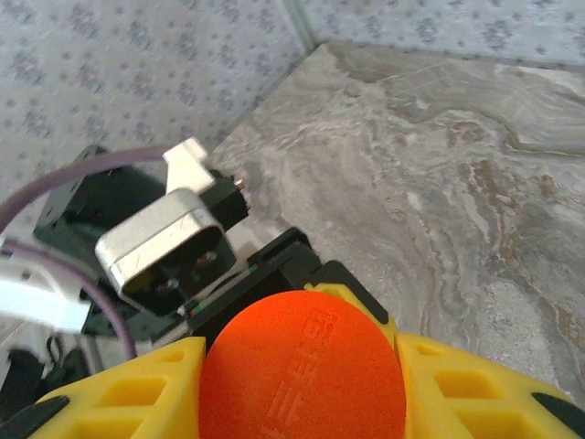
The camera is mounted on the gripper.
Q: When you look at this photo, can you tell me which of the two, the cap at pixel (x=302, y=367) or the point at (x=301, y=76), is positioned farther away from the camera that took it?
A: The point at (x=301, y=76)
Q: What's the distance from my viewpoint to the point at (x=451, y=390) in cm? Round it. Write numbers in words.
A: Seven centimetres
Q: which one closer to camera, the point at (x=323, y=281) or the point at (x=509, y=132)?
A: The point at (x=323, y=281)
Q: depth of the point at (x=330, y=190)
I need it in cm. Round it. Write numbers in words.
A: Fifty-two centimetres
Q: What's the distance from my viewpoint to the point at (x=336, y=169) in cm? Round it. Write numbers in words.
A: Fifty-four centimetres
Q: Is distance camera to the point at (x=50, y=35) smaller than 42 centimetres?
A: No
